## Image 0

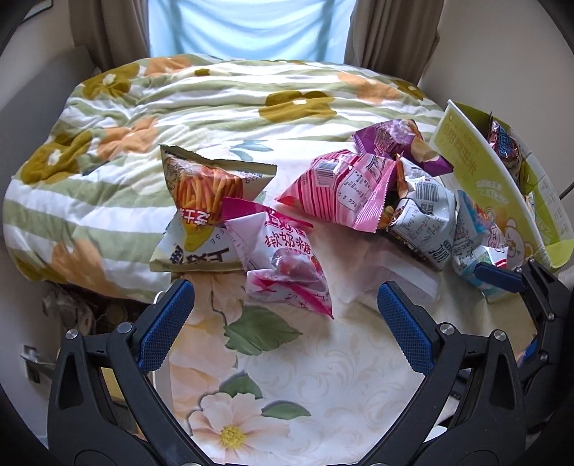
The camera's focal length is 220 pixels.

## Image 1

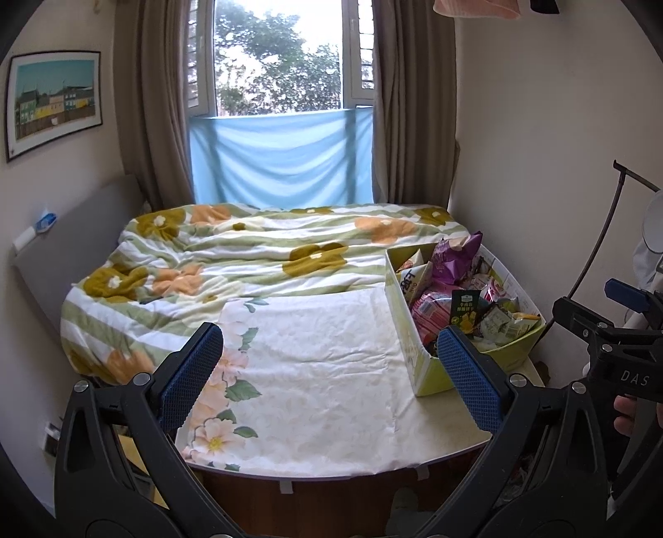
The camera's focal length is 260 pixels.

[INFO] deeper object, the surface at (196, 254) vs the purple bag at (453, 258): the surface at (196, 254)
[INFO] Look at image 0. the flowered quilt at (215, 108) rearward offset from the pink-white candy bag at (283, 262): 51.2 cm
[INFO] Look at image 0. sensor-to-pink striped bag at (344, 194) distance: 19.0 cm
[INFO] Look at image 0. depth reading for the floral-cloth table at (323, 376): 16.4 cm
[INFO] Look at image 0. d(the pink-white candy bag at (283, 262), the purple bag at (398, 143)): 21.1 cm
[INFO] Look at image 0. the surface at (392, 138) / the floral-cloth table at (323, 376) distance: 28.6 cm
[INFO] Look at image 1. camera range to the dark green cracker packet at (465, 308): 37.4 cm
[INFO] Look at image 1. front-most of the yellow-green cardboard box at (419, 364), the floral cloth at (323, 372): the yellow-green cardboard box
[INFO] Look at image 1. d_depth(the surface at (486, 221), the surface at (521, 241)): 26.9 cm
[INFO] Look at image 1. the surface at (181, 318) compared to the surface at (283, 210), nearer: the surface at (181, 318)
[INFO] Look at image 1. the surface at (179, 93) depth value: 108.7 cm
